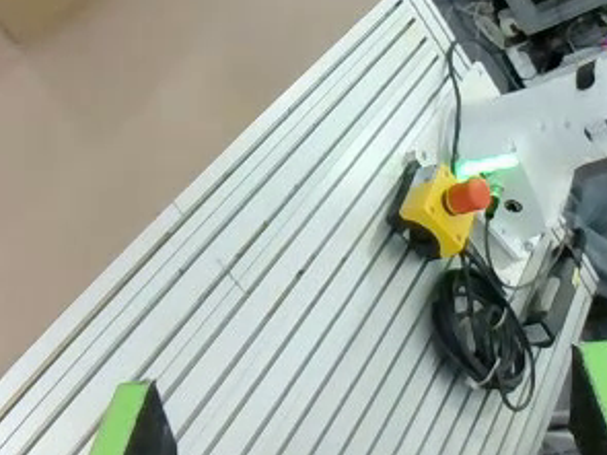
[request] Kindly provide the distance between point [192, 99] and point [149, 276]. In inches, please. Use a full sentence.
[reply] As the crow flies, point [192, 99] to point [149, 276] is 6.7 in.
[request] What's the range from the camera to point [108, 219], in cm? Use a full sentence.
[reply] The range from the camera to point [108, 219] is 43.9 cm.
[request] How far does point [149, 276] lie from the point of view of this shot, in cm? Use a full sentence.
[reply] Point [149, 276] sits 60.3 cm from the camera.
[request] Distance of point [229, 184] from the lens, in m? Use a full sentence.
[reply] Point [229, 184] lies at roughly 0.677 m from the camera.
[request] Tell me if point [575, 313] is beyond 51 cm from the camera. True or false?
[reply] True.
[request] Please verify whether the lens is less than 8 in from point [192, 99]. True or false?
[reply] False.
